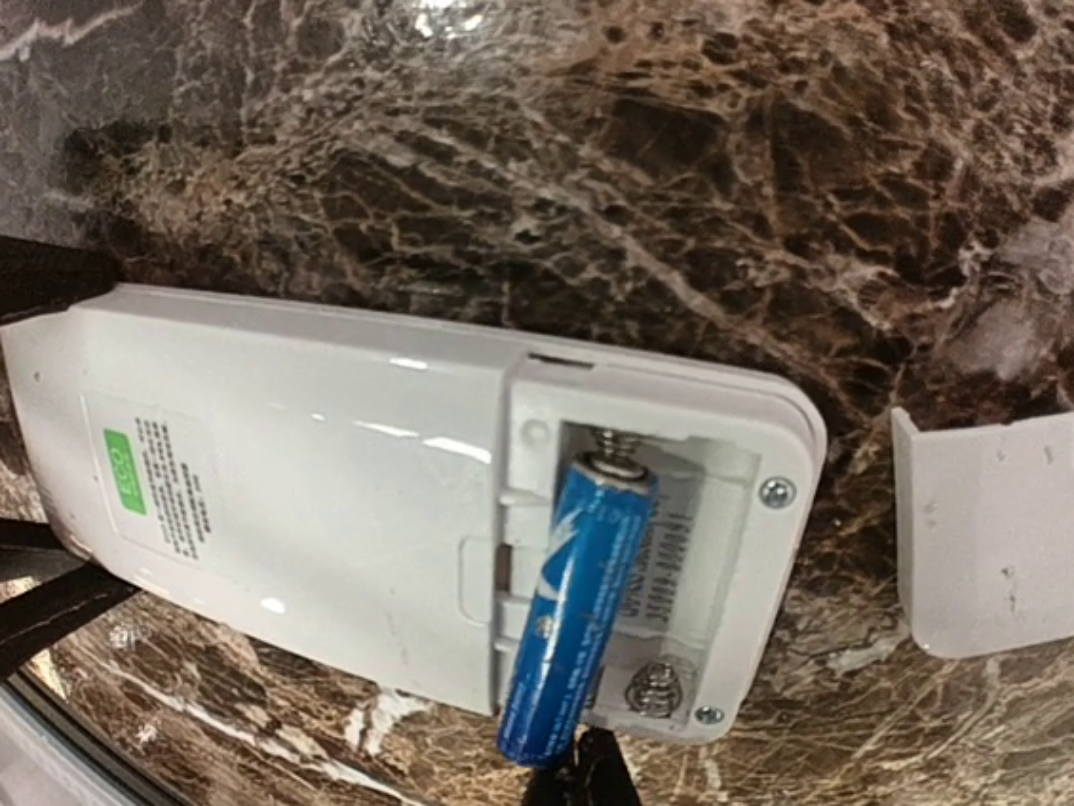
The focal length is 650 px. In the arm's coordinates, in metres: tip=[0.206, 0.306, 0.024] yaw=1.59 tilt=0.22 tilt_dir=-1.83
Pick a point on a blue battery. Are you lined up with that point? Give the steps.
Blue battery: at (601, 518)
Spot straight below the gripper: (595, 695)
Error right in the image ≈ 0.004 m
Error up in the image ≈ 0.048 m
Image right, in the arm's axes = (cos(yaw), sin(yaw)) = (cos(1.59), sin(1.59)) = (-0.019, 1.000)
Image up, in the arm's axes = (-sin(yaw), cos(yaw)) = (-1.000, -0.019)
Move = error right * image right + error up * image up = 0.004 * (-0.019, 1.000) + 0.048 * (-1.000, -0.019) = (-0.048, 0.003) m
New position = tip + move = (0.206, 0.306) + (-0.048, 0.003) = (0.158, 0.309) m
Length of the move = sqrt((-0.048)^2 + 0.003^2) = 0.048 m
Lined up (within 0.02 m)? 0.048 >= 0.02, so no
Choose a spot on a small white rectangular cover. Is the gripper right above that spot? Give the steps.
Small white rectangular cover: at (1054, 527)
Spot straight below the gripper: (595, 695)
Error right in the image ≈ 0.059 m
Error up in the image ≈ 0.046 m
Image right, in the arm's axes = (cos(yaw), sin(yaw)) = (cos(1.59), sin(1.59)) = (-0.019, 1.000)
Image up, in the arm's axes = (-sin(yaw), cos(yaw)) = (-1.000, -0.019)
Move = error right * image right + error up * image up = 0.059 * (-0.019, 1.000) + 0.046 * (-1.000, -0.019) = (-0.047, 0.058) m
New position = tip + move = (0.206, 0.306) + (-0.047, 0.058) = (0.159, 0.364) m
Length of the move = sqrt((-0.047)^2 + 0.058^2) = 0.075 m
Lined up (within 0.02 m)? 0.075 >= 0.02, so no
